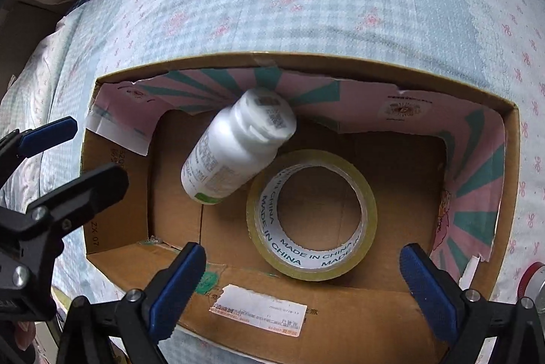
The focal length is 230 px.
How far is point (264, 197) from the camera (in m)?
0.170
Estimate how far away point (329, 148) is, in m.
0.185
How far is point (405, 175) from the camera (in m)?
0.175
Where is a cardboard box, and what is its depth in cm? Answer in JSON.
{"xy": [364, 326], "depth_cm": 13.4}
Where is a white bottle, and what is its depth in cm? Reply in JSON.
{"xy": [240, 141], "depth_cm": 12.8}
